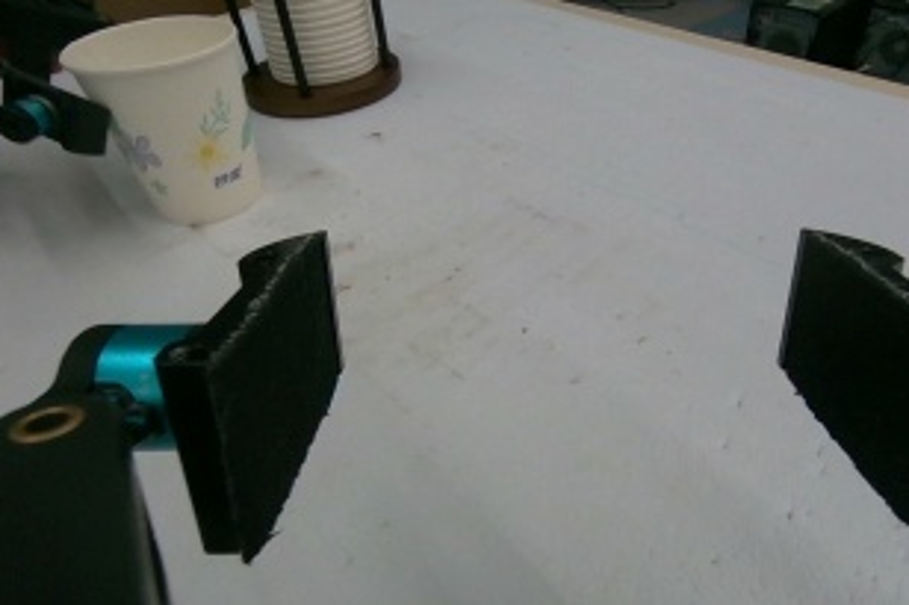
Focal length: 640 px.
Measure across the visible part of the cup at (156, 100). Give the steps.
True size ≈ 9.9 cm
Endpoints: (143, 22), (178, 223)
Size in pixels = sqrt((178 - 143)^2 + (223 - 22)^2) = 204 px
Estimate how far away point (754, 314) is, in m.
0.249
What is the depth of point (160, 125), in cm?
27.9
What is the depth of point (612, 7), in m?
2.605
